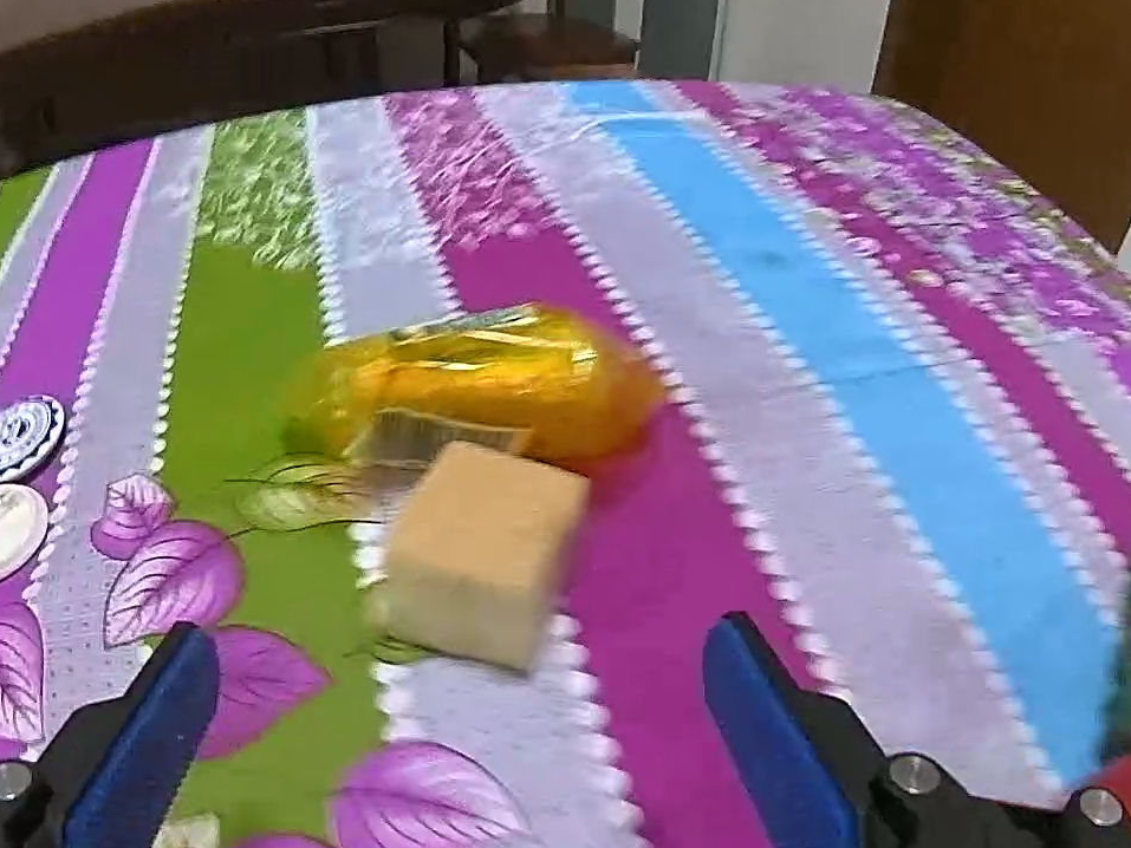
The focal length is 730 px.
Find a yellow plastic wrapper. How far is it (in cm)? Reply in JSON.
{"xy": [531, 383], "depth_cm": 19.7}
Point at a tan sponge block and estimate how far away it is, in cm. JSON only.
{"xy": [479, 542], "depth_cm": 16.5}
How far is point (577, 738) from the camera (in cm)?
16.1
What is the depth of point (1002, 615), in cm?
17.3
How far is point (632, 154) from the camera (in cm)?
37.2
